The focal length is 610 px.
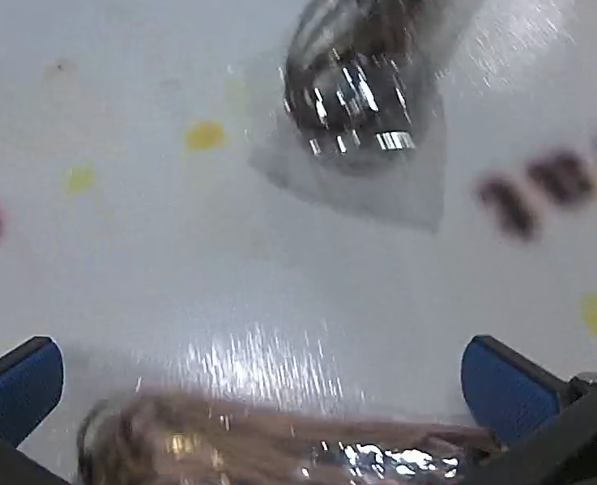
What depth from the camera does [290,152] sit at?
0.692ft

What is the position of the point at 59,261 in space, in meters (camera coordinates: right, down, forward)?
(-0.084, 0.007, 0.202)

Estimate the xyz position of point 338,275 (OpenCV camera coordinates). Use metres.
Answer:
(0.012, 0.010, 0.182)

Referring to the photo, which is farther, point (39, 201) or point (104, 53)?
point (104, 53)

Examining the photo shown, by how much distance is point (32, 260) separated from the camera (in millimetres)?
204

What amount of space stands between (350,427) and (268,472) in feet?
0.081

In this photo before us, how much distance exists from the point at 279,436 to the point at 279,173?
0.306ft

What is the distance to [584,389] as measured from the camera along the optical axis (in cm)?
9.7

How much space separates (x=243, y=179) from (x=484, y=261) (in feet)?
0.284

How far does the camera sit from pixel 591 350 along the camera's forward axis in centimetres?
15.5

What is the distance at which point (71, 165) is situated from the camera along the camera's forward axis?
227 mm

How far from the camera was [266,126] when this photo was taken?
220mm

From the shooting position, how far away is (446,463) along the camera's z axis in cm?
13.8

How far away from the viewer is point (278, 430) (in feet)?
0.498

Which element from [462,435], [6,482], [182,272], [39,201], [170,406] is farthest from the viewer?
[39,201]

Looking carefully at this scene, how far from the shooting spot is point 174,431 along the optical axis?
0.156m

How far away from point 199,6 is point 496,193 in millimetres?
169

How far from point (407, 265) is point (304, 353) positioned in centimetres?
4.1

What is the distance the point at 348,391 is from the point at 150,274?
0.076 metres

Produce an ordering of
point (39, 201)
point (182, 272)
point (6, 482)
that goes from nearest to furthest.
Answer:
1. point (6, 482)
2. point (182, 272)
3. point (39, 201)

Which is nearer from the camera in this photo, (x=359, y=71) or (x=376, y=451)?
(x=376, y=451)

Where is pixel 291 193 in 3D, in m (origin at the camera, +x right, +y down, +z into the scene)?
(-0.002, -0.016, 0.202)

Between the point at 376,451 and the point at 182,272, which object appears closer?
the point at 376,451
